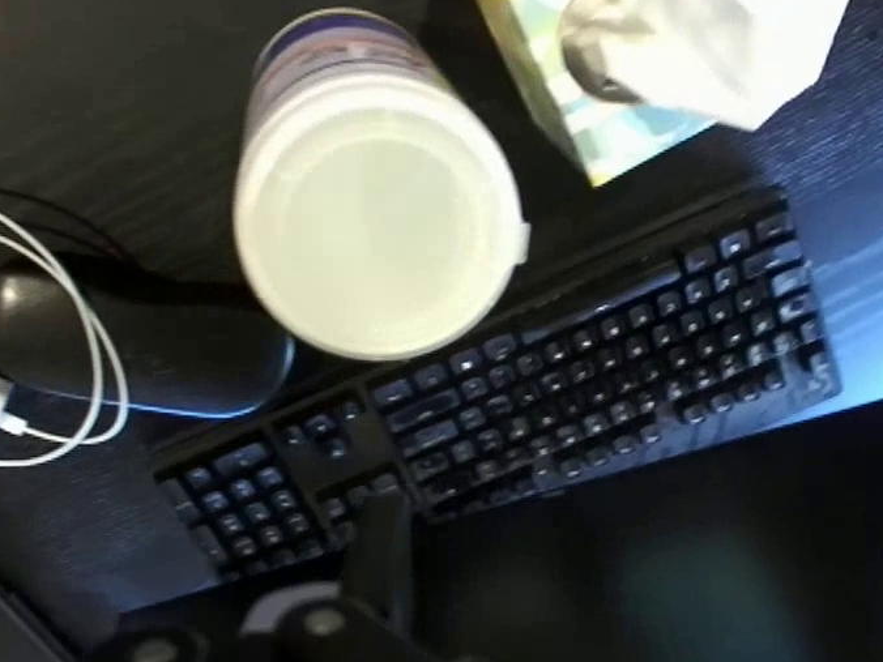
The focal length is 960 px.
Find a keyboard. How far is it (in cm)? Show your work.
Location: (666, 357)
Endpoints: (185, 528), (814, 286)
Apparent span = √((814 - 185)² + (528 - 286)²) = 674 px
Real span ≈ 42.1 cm
Distance = focal length × real span / apparent span = 960 × 42.1 / 674 = 60.0 cm
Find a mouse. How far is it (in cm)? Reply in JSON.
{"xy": [203, 346], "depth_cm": 54.8}
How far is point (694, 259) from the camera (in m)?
0.579
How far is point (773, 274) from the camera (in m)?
0.593
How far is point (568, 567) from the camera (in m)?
0.549
